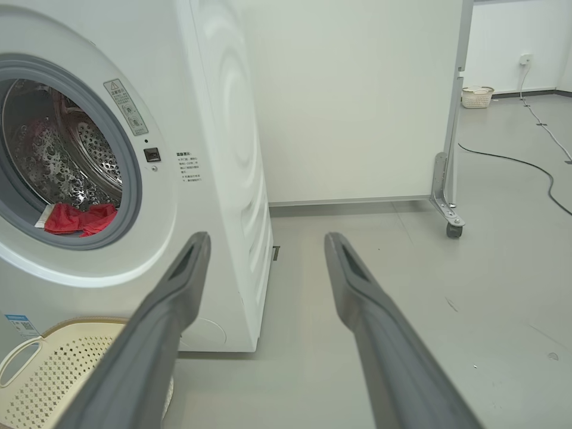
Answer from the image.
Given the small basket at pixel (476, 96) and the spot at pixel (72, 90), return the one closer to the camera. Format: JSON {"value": "spot at pixel (72, 90)"}
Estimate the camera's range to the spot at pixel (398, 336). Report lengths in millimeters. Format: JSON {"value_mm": 71}
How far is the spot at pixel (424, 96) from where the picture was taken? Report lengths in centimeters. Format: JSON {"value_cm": 96.8}
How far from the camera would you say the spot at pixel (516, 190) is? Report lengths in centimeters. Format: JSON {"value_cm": 125.4}
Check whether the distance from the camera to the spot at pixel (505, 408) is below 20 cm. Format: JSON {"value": false}
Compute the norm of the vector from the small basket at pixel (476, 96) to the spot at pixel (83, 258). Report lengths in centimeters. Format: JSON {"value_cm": 300.7}
